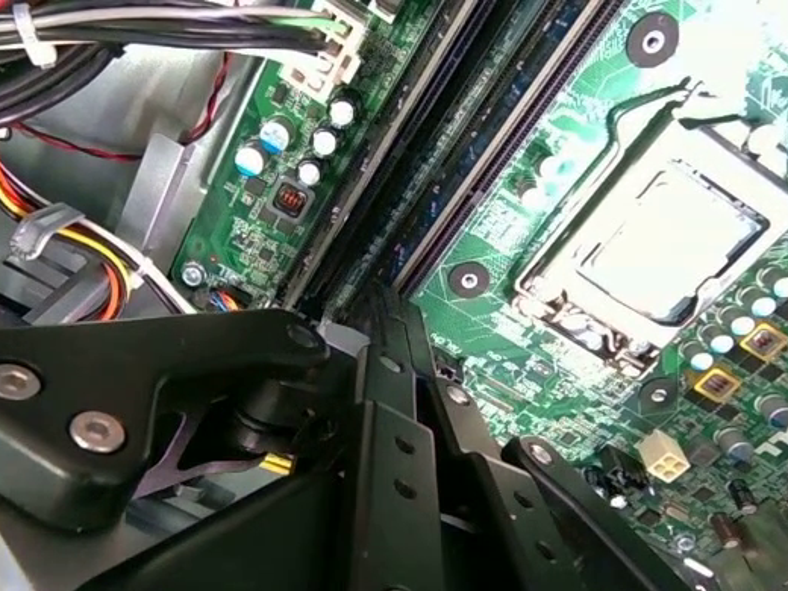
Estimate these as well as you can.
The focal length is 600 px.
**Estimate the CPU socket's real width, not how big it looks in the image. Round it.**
approx. 0.05 meters

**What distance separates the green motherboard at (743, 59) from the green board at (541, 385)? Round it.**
approx. 0.10 meters

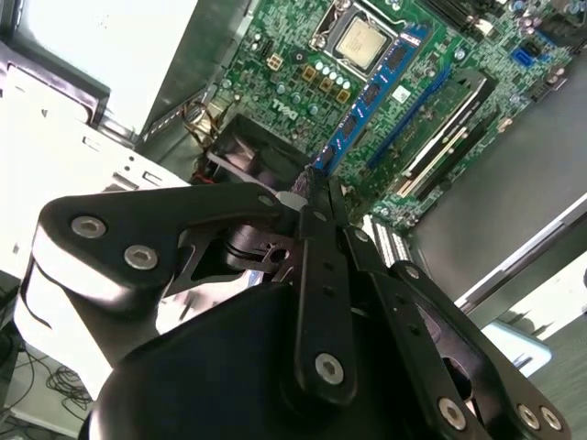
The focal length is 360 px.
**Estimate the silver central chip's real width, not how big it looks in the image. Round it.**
approx. 0.03 meters

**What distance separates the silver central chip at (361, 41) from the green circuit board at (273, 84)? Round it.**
approx. 0.08 meters

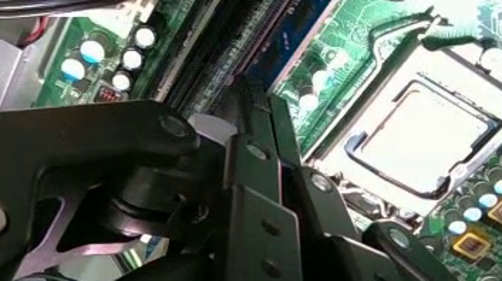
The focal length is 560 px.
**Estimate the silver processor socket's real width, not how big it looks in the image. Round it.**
approx. 0.06 meters

